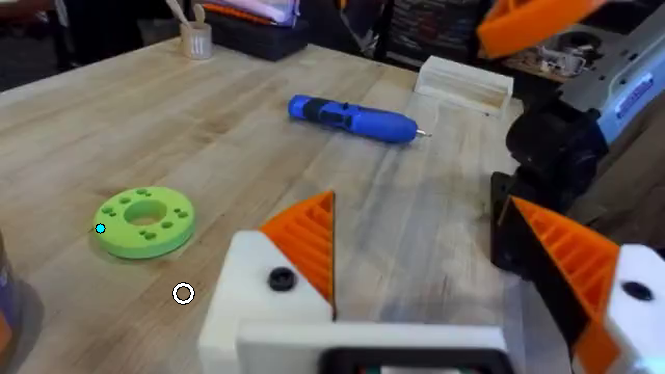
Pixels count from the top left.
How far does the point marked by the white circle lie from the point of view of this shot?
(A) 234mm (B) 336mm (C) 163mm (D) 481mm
B
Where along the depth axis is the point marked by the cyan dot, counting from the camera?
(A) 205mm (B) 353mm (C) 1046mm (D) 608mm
B
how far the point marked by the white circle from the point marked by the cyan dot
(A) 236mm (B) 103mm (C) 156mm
B
